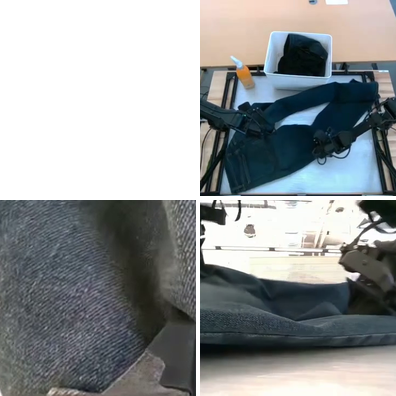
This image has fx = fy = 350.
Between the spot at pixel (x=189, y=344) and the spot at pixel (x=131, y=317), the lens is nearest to the spot at pixel (x=189, y=344).
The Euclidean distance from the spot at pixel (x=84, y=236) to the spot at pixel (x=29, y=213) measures 0.020 meters.
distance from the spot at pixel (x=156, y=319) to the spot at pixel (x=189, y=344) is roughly 0.034 meters
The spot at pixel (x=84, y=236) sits 0.122 meters from the camera.
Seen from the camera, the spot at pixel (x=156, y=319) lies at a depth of 0.112 meters.
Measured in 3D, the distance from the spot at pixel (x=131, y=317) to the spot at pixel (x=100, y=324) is 0.010 meters.
